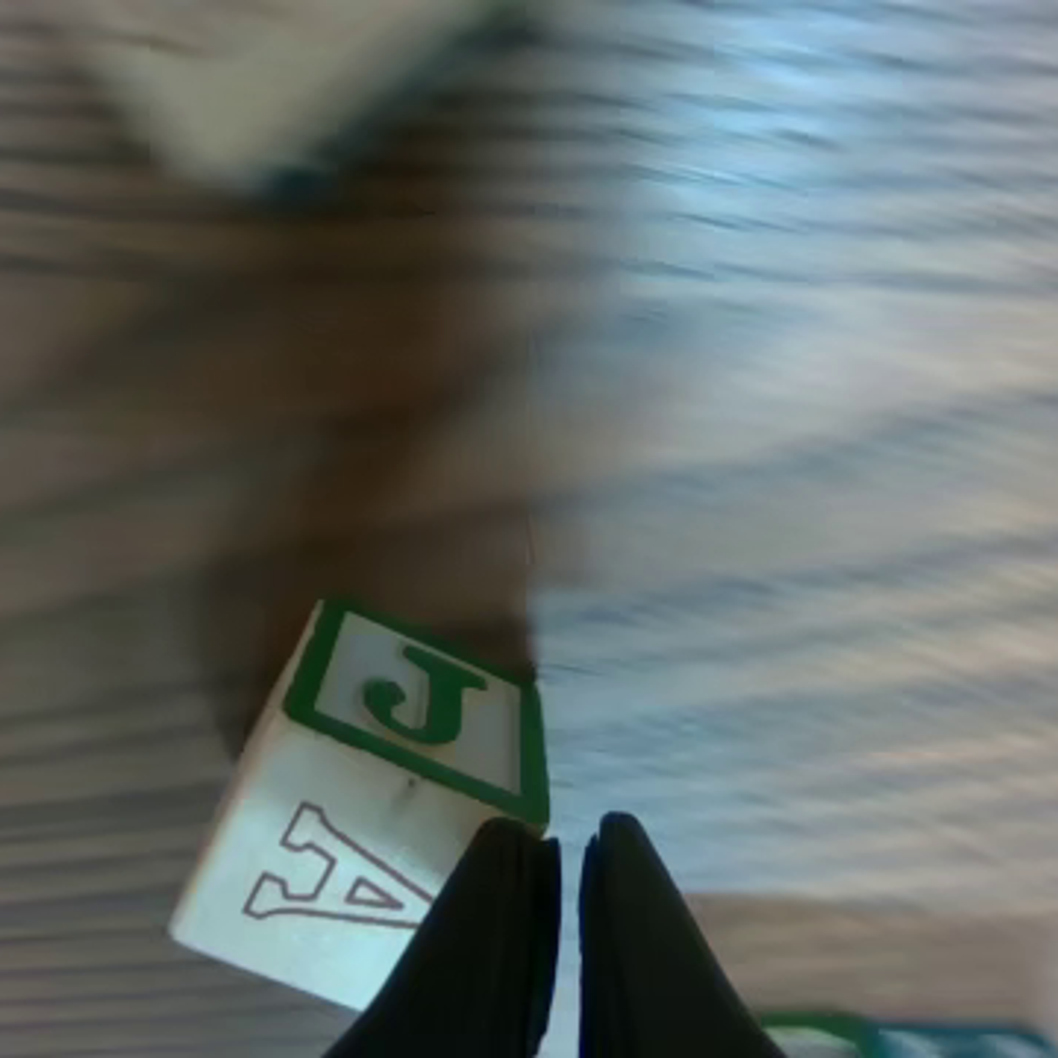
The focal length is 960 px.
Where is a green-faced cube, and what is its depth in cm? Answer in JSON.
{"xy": [398, 739], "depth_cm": 10.2}
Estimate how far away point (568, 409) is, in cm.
11.0
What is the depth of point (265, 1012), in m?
0.141
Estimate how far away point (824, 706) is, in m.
0.124
